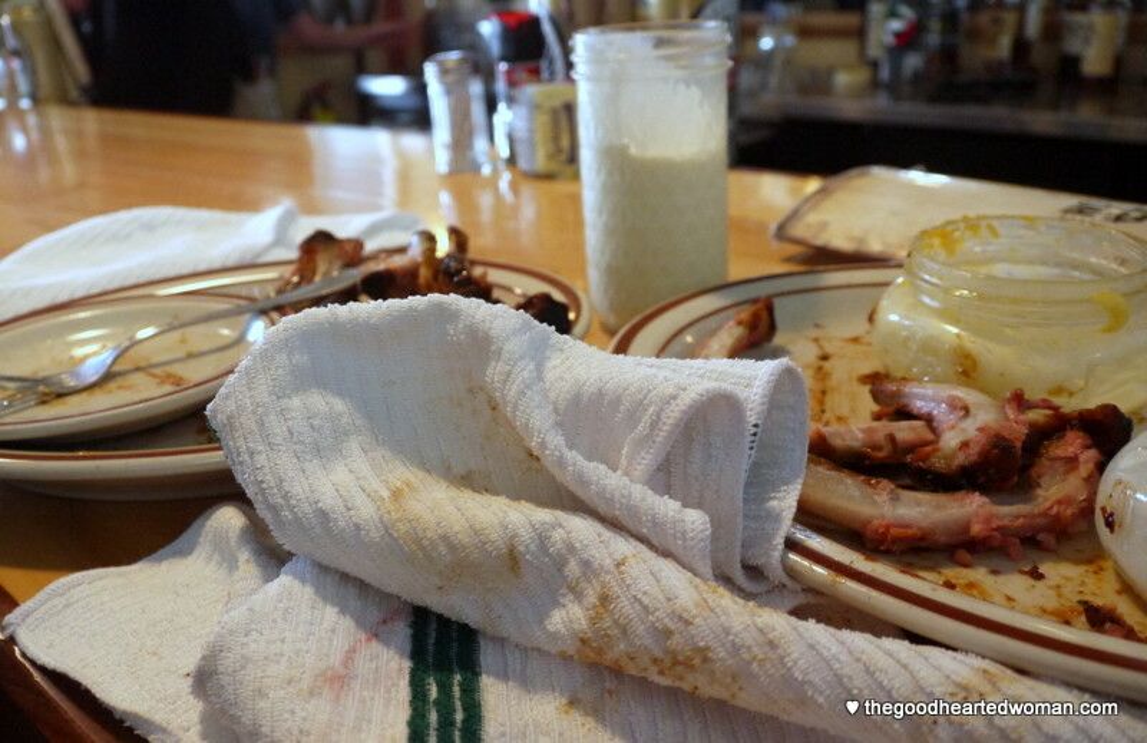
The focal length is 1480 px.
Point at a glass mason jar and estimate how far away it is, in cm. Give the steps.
Pixel: (651, 162)
Edge pixels: (645, 309), (657, 25)
Size in pixels = sqrt((657 - 645)^2 + (309 - 25)^2) = 284 px
Real size ≈ 13.2 cm
Distance from the camera = focal length * real size / size in pixels = 1480 * 13.2 / 284 = 68.8 cm
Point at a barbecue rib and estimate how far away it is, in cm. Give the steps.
Pixel: (967, 458)
Edge pixels: (806, 478), (1124, 443)
Size in pixels = sqrt((1124 - 806)^2 + (478 - 443)^2) = 320 px
Real size ≈ 10.9 cm
Distance from the camera = focal length * real size / size in pixels = 1480 * 10.9 / 320 = 50.4 cm
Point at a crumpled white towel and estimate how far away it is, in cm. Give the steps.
Pixel: (513, 429)
Edge pixels: (217, 399), (802, 464)
Size in pixels = sqrt((802 - 217)^2 + (464 - 399)^2) = 589 px
Real size ≈ 18.9 cm
Distance from the camera = focal length * real size / size in pixels = 1480 * 18.9 / 589 = 47.5 cm
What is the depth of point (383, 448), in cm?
48.2
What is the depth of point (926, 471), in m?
0.512
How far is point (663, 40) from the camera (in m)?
0.669
